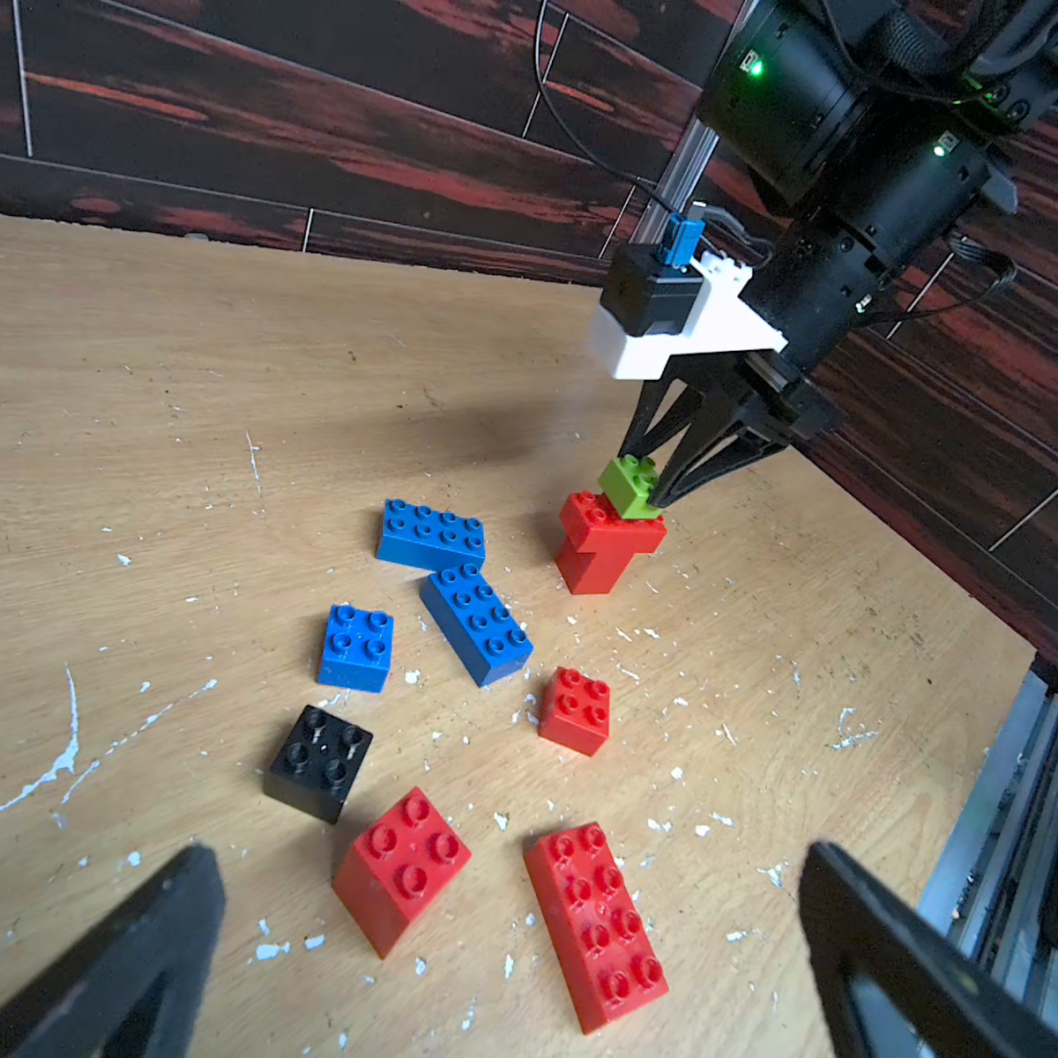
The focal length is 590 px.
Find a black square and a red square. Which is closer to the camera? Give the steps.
Black square: at (314, 769), depth: about 23.2 cm
Red square: at (402, 861), depth: about 20.5 cm
Comparison: 20.5 < 23.2
Closer: red square
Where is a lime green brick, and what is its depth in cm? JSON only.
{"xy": [631, 475], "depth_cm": 34.5}
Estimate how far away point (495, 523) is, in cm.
41.3
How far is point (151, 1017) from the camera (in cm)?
8.1
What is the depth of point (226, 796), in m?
0.232
